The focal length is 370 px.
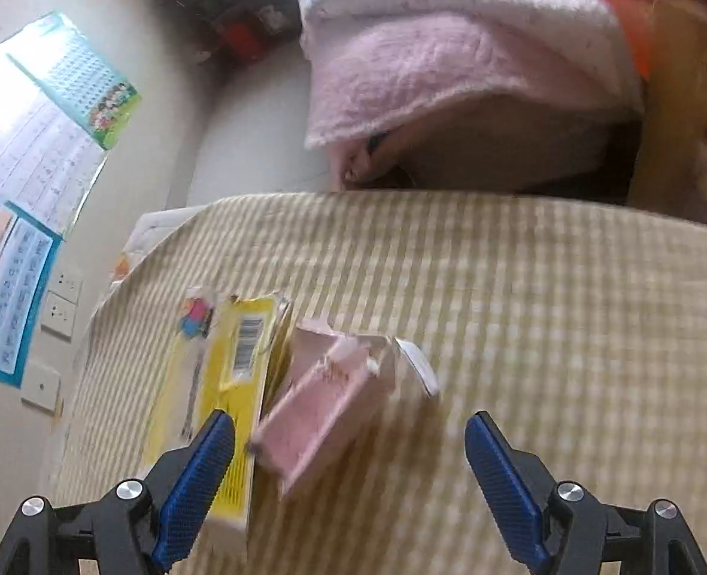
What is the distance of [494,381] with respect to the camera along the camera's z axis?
152 millimetres

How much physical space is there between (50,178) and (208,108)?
1.151 m

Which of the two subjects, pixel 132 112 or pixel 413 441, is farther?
pixel 132 112

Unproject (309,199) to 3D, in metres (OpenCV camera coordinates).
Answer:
(-0.031, -0.063, 0.257)

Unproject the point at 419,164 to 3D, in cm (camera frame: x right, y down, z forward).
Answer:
(4.7, -8.8, 25.0)

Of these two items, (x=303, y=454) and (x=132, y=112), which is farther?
(x=132, y=112)

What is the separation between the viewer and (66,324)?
0.657 meters

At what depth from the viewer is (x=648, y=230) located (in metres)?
0.152

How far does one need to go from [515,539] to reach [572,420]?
0.278ft

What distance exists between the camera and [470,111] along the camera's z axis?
0.224m

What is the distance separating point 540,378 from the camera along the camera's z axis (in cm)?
14.4

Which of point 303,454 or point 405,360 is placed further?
point 405,360

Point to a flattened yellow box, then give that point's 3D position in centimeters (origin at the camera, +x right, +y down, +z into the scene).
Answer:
(224, 375), at (-6.6, 4.4, 17.4)

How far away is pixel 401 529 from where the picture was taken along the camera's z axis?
0.441ft

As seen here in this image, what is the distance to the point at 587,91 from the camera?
0.201 metres

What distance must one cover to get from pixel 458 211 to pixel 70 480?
39.2 cm

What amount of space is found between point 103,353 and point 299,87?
4.820 feet

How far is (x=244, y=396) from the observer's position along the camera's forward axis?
0.162 meters

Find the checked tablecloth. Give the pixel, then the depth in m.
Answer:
(529, 309), 0.161 m

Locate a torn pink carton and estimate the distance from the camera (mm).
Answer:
[325, 417], 136 mm
